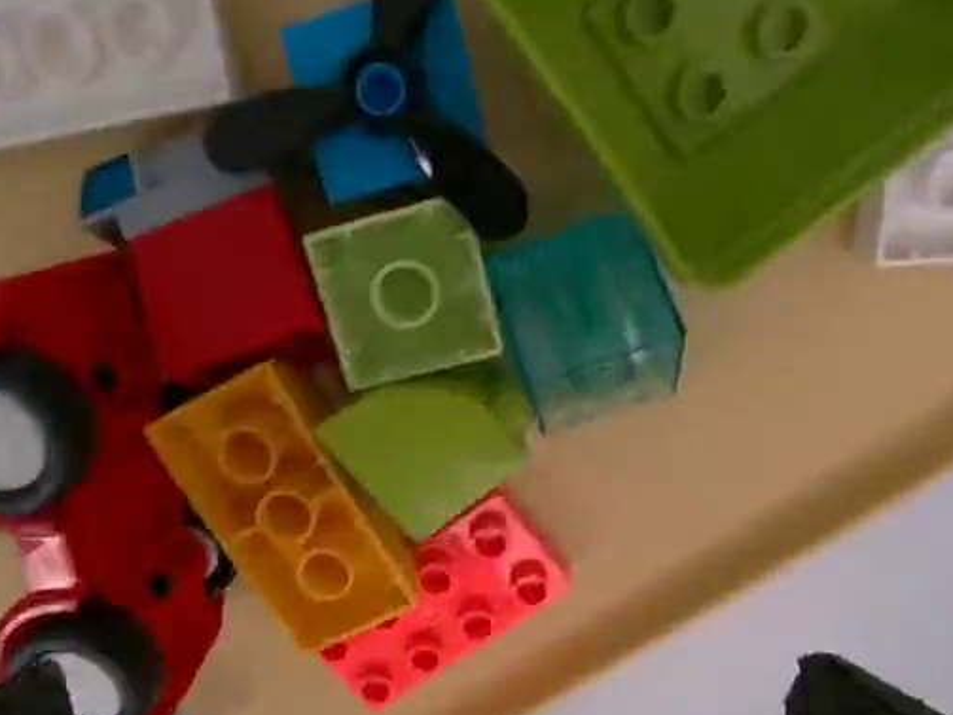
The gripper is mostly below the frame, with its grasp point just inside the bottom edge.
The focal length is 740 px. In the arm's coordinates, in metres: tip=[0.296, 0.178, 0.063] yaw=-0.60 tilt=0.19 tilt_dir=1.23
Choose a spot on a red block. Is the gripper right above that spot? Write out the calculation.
Red block: pixel (487, 573)
Spot straight below the gripper: (448, 519)
Error right in the picture ≈ 0.009 m
Error up in the picture ≈ -0.024 m
Picture right, in the arm's axes = (cos(yaw), sin(yaw)) = (cos(-0.60), sin(-0.60)) = (0.825, -0.565)
Picture up, in the arm's axes = (-sin(yaw), cos(yaw)) = (0.565, 0.825)
Move = error right × picture right + error up × picture up = 0.009 × (0.825, -0.565) + (-0.024) × (0.565, 0.825) = (-0.006, -0.025) m
Target = tip + move = (0.296, 0.178) + (-0.006, -0.025) = (0.290, 0.153) m
Distance to move = √((-0.006)² + (-0.025)²) = 0.026 m
Lined up (within 0.02 m)? 0.026 ≥ 0.02, so no
